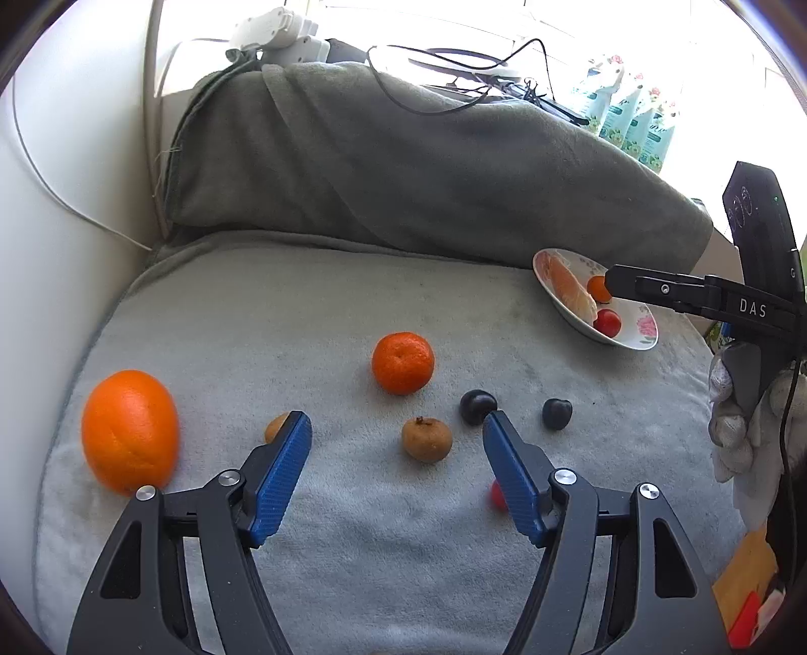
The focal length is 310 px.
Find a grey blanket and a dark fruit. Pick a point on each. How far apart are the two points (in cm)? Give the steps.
Grey blanket: pixel (391, 553), depth ≈ 12.8 cm
Dark fruit: pixel (477, 403), depth ≈ 18.9 cm
Gap in the image plane ≈ 8.6 cm
Depth gap = 18.9 − 12.8 = 6.1 cm
Distance = √(gap in the image plane² + depth gap²) = √(8.6² + 6.1²) = 10.5 cm
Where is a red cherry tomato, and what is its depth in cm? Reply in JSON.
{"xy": [609, 324], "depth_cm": 26.7}
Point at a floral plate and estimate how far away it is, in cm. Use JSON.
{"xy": [640, 330], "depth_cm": 28.0}
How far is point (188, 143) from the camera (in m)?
0.20
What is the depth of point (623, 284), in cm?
13.8
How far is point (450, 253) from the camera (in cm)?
34.6
